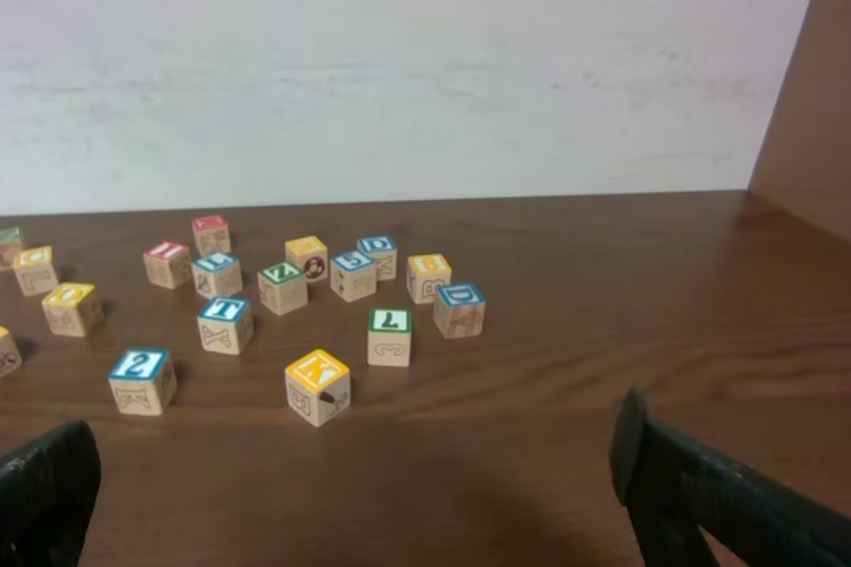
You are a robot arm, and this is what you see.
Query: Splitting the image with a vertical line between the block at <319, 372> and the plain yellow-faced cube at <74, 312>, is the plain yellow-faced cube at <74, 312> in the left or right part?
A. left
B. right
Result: A
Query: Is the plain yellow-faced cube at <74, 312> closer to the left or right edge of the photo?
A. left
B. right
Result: A
